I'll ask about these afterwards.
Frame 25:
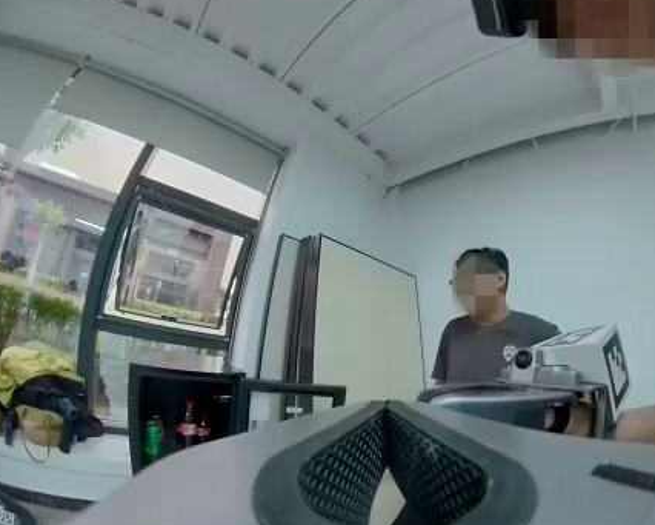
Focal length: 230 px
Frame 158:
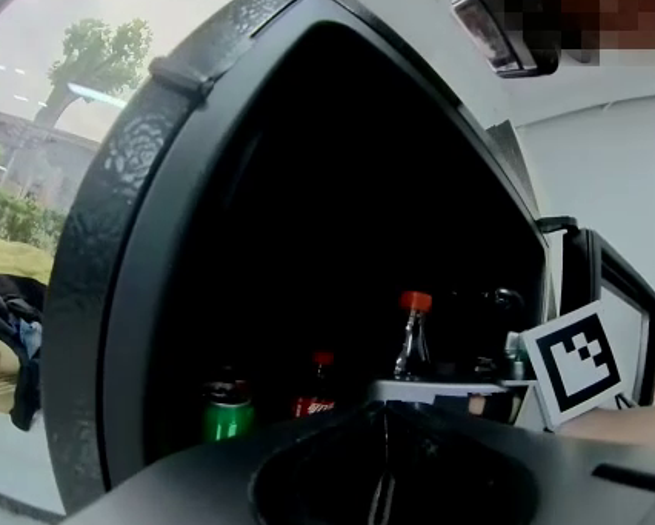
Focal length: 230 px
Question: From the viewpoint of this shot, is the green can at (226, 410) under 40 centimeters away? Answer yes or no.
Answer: yes

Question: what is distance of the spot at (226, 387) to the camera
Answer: 21 centimeters

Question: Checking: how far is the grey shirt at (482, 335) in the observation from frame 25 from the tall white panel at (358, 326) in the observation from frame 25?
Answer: 68 centimeters

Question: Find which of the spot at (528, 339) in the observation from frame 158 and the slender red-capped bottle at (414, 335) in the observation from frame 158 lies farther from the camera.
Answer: the slender red-capped bottle at (414, 335) in the observation from frame 158

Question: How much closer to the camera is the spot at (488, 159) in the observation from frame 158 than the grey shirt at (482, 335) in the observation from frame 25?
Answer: 55 centimeters

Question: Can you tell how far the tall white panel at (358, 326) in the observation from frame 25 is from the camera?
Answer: 124 centimeters

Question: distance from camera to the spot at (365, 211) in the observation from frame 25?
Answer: 205 centimeters

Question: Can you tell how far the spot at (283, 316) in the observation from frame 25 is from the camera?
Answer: 137 centimeters

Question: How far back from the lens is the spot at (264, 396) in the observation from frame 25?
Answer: 74 centimeters

